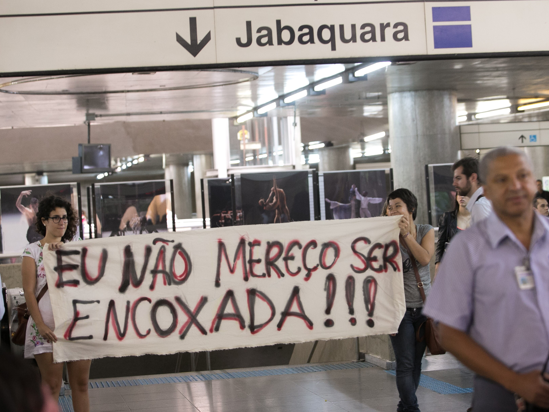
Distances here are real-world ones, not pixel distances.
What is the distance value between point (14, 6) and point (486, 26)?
3.45 meters

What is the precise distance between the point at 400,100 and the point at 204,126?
441 inches

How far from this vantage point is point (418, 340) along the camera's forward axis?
4937 mm

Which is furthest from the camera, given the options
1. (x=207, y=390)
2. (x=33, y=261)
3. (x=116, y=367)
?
(x=116, y=367)

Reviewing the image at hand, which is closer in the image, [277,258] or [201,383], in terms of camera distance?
[277,258]

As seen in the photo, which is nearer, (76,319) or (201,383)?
(76,319)

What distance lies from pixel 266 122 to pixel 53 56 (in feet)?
57.8

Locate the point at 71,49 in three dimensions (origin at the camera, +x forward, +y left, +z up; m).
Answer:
(4.72, 1.44, 1.11)

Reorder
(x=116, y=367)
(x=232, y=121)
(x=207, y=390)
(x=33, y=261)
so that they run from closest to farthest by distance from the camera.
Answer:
(x=33, y=261), (x=207, y=390), (x=116, y=367), (x=232, y=121)

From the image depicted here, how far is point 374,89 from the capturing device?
18.9 m

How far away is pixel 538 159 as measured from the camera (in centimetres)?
2951

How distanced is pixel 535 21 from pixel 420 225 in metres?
1.78

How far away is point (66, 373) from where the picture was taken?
7943 millimetres

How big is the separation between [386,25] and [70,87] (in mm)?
12324

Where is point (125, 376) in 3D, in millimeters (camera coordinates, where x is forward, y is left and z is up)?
(8507, 1907, -2183)

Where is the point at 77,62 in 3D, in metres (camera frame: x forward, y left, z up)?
(4.72, 1.39, 1.02)

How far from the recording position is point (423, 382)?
260 inches

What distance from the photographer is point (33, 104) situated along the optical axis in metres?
18.6

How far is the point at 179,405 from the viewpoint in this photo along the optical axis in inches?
241

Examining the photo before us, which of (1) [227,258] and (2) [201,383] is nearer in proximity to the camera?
(1) [227,258]

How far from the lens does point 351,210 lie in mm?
13077

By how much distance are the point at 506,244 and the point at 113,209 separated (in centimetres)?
1009

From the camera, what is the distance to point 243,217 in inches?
494
